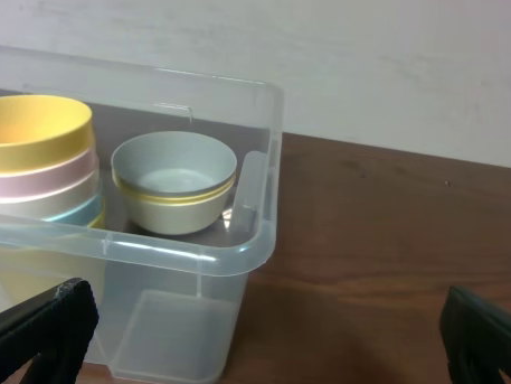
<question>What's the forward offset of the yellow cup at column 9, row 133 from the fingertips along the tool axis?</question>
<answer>14.4 cm along the approach axis.</answer>
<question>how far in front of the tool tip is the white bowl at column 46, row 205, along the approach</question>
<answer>Close to 10.2 cm.</answer>
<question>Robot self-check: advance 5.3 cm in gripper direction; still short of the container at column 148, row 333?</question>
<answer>Yes</answer>
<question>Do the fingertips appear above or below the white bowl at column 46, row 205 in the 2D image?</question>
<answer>In the 2D image, the fingertips are below the white bowl at column 46, row 205.</answer>
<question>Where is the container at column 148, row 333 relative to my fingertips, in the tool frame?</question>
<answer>The fingertips will meet the container at column 148, row 333 after a gripper-frame move of 6.7 cm to the left, 9.5 cm down and 8.1 cm forward.</answer>
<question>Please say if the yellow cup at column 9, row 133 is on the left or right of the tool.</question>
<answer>Left, I think.</answer>
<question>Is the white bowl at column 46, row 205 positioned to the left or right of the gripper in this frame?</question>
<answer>That's left.</answer>
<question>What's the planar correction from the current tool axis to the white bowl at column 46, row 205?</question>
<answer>Move the gripper 12.0 cm to the left and 2.4 cm down.</answer>
